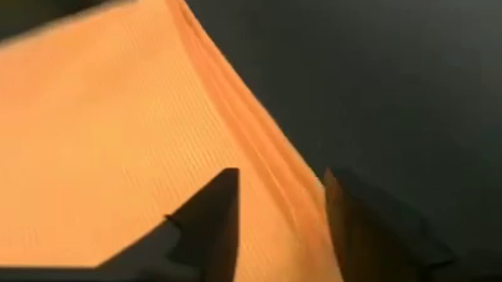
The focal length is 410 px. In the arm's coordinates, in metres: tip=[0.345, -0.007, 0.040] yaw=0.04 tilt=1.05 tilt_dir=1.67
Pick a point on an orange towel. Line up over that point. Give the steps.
Orange towel: at (70, 129)
Where the gripper would land: (284, 253)
Offset right in the image ≈ -0.097 m
Offset up in the image ≈ 0.061 m
Image right, in the arm's axes = (cos(yaw), sin(yaw)) = (cos(0.04), sin(0.04)) = (0.999, 0.040)
Image up, in the arm's axes = (-sin(yaw), cos(yaw)) = (-0.040, 0.999)
Move = offset right · image right + offset up · image up = -0.097 · (0.999, 0.040) + 0.061 · (-0.040, 0.999) = (-0.099, 0.057) m
Target = tip + move = (0.345, -0.007) + (-0.099, 0.057) = (0.246, 0.050) m
Distance to move = √((-0.099)² + 0.057²) = 0.114 m
Lined up before the move (within 0.02 m)? 0.114 ≥ 0.02, so no
